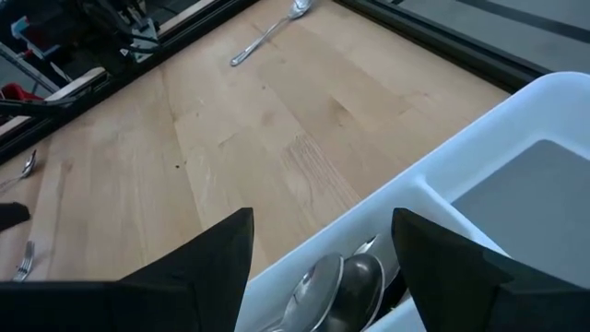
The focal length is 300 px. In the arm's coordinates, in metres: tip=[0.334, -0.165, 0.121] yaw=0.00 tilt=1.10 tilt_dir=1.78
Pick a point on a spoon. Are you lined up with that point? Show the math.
Spoon: pixel (314, 291)
Going straight down, the gripper lands at: (367, 283)
Gap right in the picture ≈ -0.031 m
Gap up in the picture ≈ 0.000 m
Picture right, in the arm's axes = (cos(yaw), sin(yaw)) = (cos(0.00), sin(0.00)) = (1.000, 0.000)
Picture up, in the arm's axes = (-sin(yaw), cos(yaw)) = (0.000, 1.000)
Move = gap right × picture right + gap up × picture up = -0.031 × (1.000, 0.000) + 0.000 × (0.000, 1.000) = (-0.031, 0.000) m
New position = tip + move = (0.334, -0.165) + (-0.031, 0.000) = (0.303, -0.165) m
Distance to move = √((-0.031)² + 0.000²) = 0.031 m
Lined up (within 0.02 m)? 0.031 ≥ 0.02, so no
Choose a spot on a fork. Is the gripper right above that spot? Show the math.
Fork: pixel (23, 270)
Going straight down, the gripper lands at: (367, 283)
Gap right in the picture ≈ -0.407 m
Gap up in the picture ≈ 0.076 m
Picture right, in the arm's axes = (cos(yaw), sin(yaw)) = (cos(0.00), sin(0.00)) = (1.000, 0.000)
Picture up, in the arm's axes = (-sin(yaw), cos(yaw)) = (0.000, 1.000)
Move = gap right × picture right + gap up × picture up = -0.407 × (1.000, 0.000) + 0.076 × (0.000, 1.000) = (-0.407, 0.076) m
New position = tip + move = (0.334, -0.165) + (-0.407, 0.076) = (-0.073, -0.089) m
Distance to move = √((-0.407)² + 0.076²) = 0.414 m
Lined up (within 0.02 m)? 0.414 ≥ 0.02, so no
